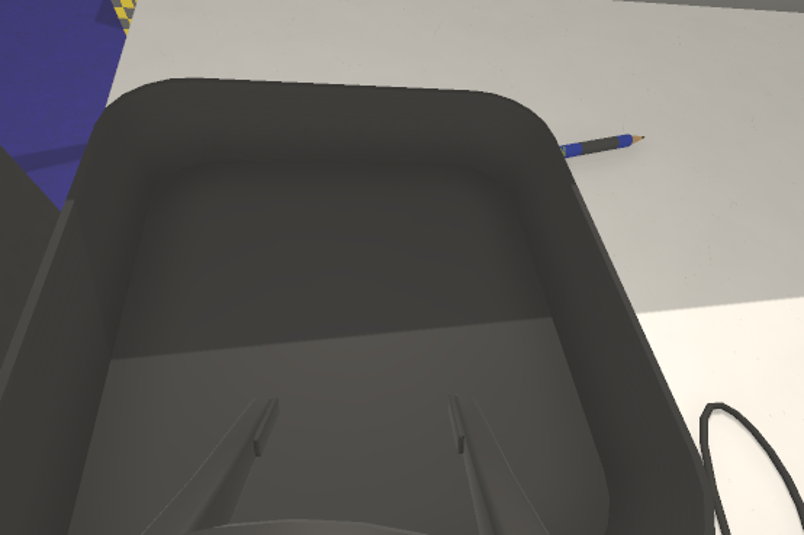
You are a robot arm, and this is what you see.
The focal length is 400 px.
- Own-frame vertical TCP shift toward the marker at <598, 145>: up
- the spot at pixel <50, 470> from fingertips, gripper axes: left 15.1 centimeters, then down 7.1 centimeters, then forward 4.8 centimeters
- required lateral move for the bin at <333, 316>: left
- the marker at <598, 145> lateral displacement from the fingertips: right 20.9 centimeters
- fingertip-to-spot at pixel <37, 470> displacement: left 15.0 centimeters, then down 6.4 centimeters, then forward 4.1 centimeters
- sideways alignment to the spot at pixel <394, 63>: right 0.9 centimeters
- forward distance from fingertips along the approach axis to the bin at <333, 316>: 15.0 centimeters
